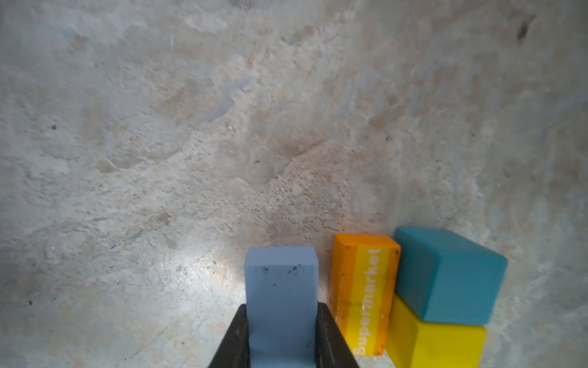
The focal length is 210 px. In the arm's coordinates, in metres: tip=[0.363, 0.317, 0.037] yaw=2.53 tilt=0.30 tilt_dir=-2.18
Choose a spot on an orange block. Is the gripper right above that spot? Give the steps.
Orange block: at (365, 286)
Where the gripper would land: (280, 317)
Offset right in the image ~ 0.041 m
Offset up in the image ~ 0.010 m
Image right, in the arm's axes = (cos(yaw), sin(yaw)) = (cos(2.53), sin(2.53)) = (-0.819, 0.574)
Image up, in the arm's axes = (-sin(yaw), cos(yaw)) = (-0.574, -0.819)
Move = offset right * image right + offset up * image up = 0.041 * (-0.819, 0.574) + 0.010 * (-0.574, -0.819) = (-0.039, 0.015) m
Goal = tip + move = (0.363, 0.317) + (-0.039, 0.015) = (0.324, 0.332) m
Distance to move = sqrt((-0.039)**2 + 0.015**2) = 0.042 m
Lined up (within 0.02 m)? 0.042 >= 0.02, so no
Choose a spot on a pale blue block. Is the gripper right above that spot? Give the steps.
Pale blue block: at (281, 280)
Where the gripper would land: (280, 317)
Offset right in the image ~ 0.000 m
Offset up in the image ~ 0.022 m
Image right, in the arm's axes = (cos(yaw), sin(yaw)) = (cos(2.53), sin(2.53)) = (-0.819, 0.574)
Image up, in the arm's axes = (-sin(yaw), cos(yaw)) = (-0.574, -0.819)
Move = offset right * image right + offset up * image up = 0.000 * (-0.819, 0.574) + 0.022 * (-0.574, -0.819) = (-0.013, -0.018) m
Goal = tip + move = (0.363, 0.317) + (-0.013, -0.018) = (0.350, 0.299) m
Distance to move = sqrt((-0.013)**2 + (-0.018)**2) = 0.022 m
Lined up (within 0.02 m)? 0.022 >= 0.02, so no
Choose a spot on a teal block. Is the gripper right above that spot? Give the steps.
Teal block: at (445, 274)
Where the gripper would land: (280, 317)
Offset right in the image ~ 0.065 m
Offset up in the image ~ 0.025 m
Image right, in the arm's axes = (cos(yaw), sin(yaw)) = (cos(2.53), sin(2.53)) = (-0.819, 0.574)
Image up, in the arm's axes = (-sin(yaw), cos(yaw)) = (-0.574, -0.819)
Move = offset right * image right + offset up * image up = 0.065 * (-0.819, 0.574) + 0.025 * (-0.574, -0.819) = (-0.068, 0.017) m
Goal = tip + move = (0.363, 0.317) + (-0.068, 0.017) = (0.295, 0.334) m
Distance to move = sqrt((-0.068)**2 + 0.017**2) = 0.070 m
Lined up (within 0.02 m)? 0.070 >= 0.02, so no
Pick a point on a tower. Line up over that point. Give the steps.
Tower: at (410, 305)
Where the gripper would land: (280, 317)
Offset right in the image ~ 0.058 m
Offset up in the image ~ 0.006 m
Image right, in the arm's axes = (cos(yaw), sin(yaw)) = (cos(2.53), sin(2.53)) = (-0.819, 0.574)
Image up, in the arm's axes = (-sin(yaw), cos(yaw)) = (-0.574, -0.819)
Move = offset right * image right + offset up * image up = 0.058 * (-0.819, 0.574) + 0.006 * (-0.574, -0.819) = (-0.051, 0.028) m
Goal = tip + move = (0.363, 0.317) + (-0.051, 0.028) = (0.312, 0.345) m
Distance to move = sqrt((-0.051)**2 + 0.028**2) = 0.058 m
Lined up before moving (within 0.02 m)? 0.058 >= 0.02, so no
